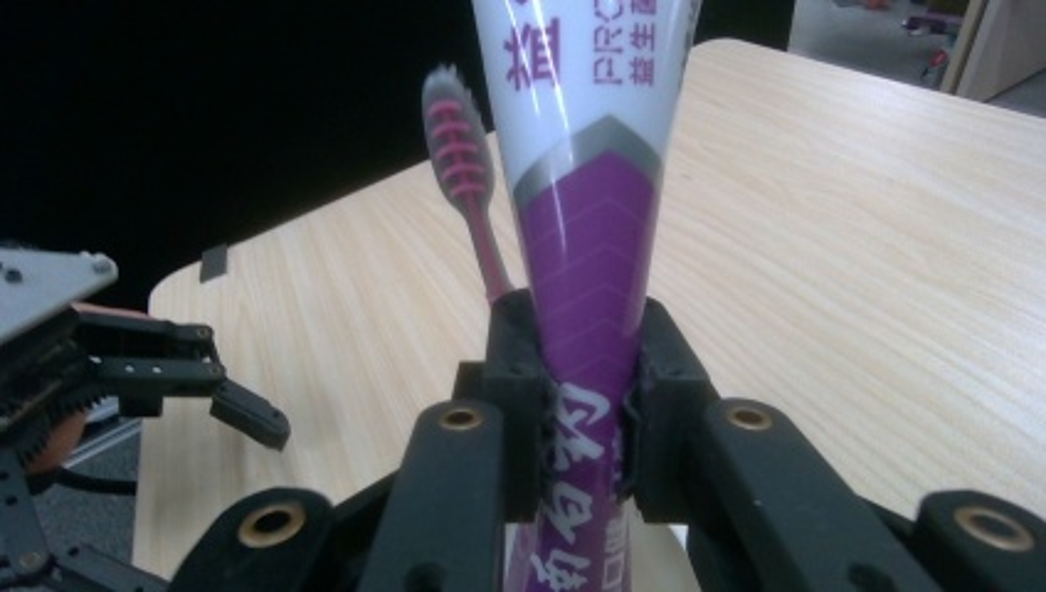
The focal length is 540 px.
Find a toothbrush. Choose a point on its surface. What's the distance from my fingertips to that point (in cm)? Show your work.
Where the fingertips would meet: at (564, 327), depth ~ 11.2 cm
Toothbrush: at (455, 134), depth ~ 10.8 cm
Ahead = object depth - fingertip depth = 10.8 - 11.2 = -0.4 cm
Right of the fingertips ~ -2.2 cm
Down from the fingertips ~ -3.9 cm
Total distance = sqrt(ahead**2 + right**2 + down**2) = sqrt((-0.4)**2 + (-2.2)**2 + (-3.9)**2) = 4.5 cm
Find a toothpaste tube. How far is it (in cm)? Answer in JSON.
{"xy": [583, 57], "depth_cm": 6.6}
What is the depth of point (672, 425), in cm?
7.3
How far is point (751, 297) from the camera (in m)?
0.295
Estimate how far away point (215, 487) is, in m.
0.276
